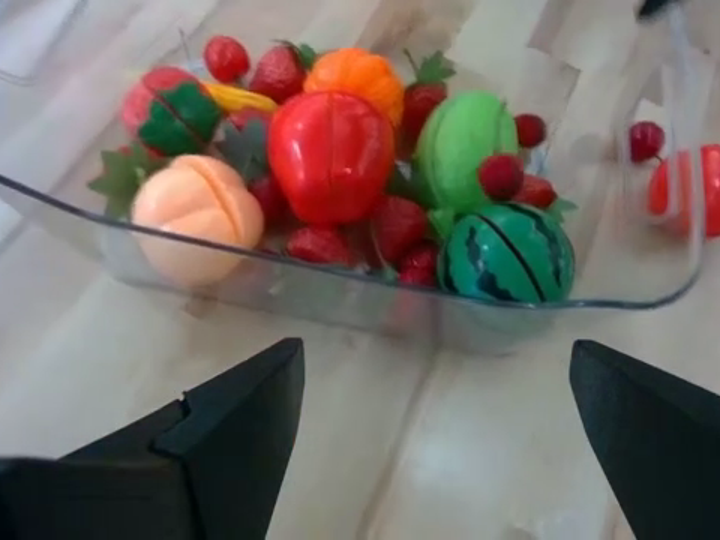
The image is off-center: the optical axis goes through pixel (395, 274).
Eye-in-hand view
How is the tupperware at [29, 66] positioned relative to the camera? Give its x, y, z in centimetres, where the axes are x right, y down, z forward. (-20.8, -11.8, 27.2)
